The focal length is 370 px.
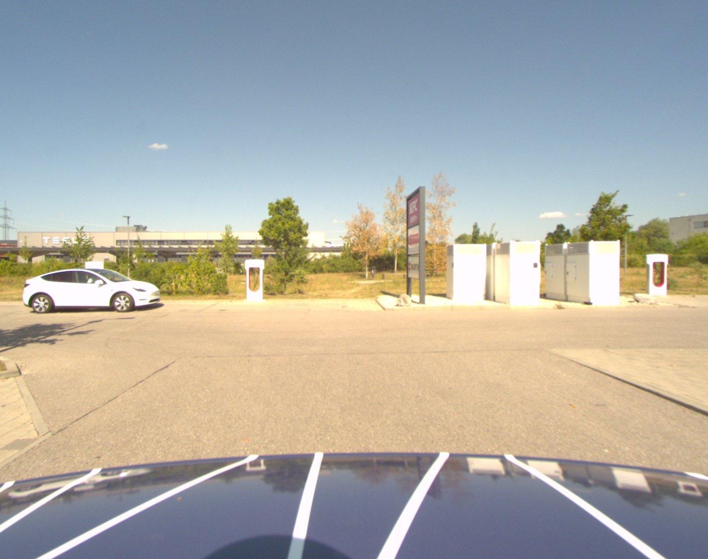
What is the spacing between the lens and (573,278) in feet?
48.5

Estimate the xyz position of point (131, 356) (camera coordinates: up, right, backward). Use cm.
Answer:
(-144, -420, -662)

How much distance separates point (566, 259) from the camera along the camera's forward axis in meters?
15.2

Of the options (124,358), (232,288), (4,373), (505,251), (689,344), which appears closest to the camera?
(4,373)

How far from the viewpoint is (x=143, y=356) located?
6642 mm

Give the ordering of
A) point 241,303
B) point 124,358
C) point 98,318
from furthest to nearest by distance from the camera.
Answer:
point 241,303
point 98,318
point 124,358

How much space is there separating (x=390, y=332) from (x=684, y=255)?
53.0m

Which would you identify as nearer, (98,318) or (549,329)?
(549,329)

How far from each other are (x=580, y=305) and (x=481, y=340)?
8.47 m

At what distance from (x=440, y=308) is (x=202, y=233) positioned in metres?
73.4

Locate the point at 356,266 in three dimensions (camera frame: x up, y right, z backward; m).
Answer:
(1.43, 0.03, -38.49)

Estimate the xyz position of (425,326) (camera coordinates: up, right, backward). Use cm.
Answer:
(-123, 180, -1000)

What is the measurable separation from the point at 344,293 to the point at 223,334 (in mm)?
11162

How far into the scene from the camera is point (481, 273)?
15.3 meters

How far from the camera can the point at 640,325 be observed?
10.3 meters

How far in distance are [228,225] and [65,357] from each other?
110ft

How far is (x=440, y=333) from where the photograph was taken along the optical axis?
8841mm

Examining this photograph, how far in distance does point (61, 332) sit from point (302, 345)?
21.9 ft

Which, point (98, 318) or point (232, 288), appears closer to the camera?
point (98, 318)

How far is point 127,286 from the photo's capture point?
42.6 feet

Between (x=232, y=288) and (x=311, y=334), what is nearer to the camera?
(x=311, y=334)

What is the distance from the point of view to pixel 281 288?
17.9 m

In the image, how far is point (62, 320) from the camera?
11363 millimetres
